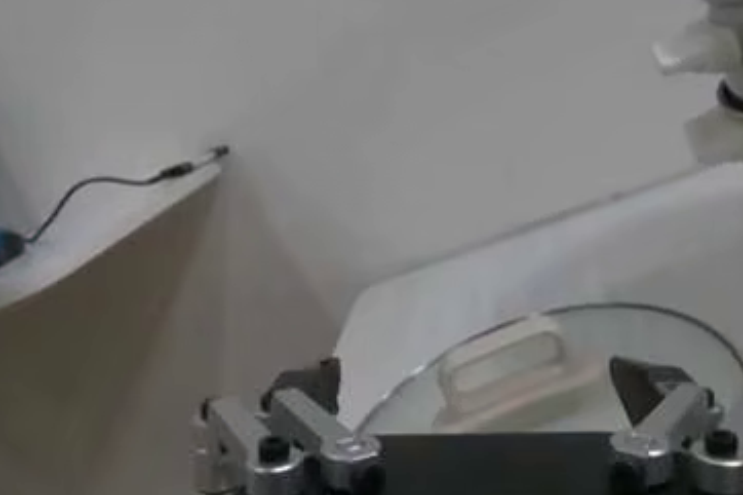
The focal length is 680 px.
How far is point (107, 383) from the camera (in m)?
0.894
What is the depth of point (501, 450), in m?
0.173
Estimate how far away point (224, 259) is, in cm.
83.1
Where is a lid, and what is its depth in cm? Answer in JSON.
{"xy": [524, 378], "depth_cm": 44.3}
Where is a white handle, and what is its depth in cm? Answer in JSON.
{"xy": [702, 52], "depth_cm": 39.8}
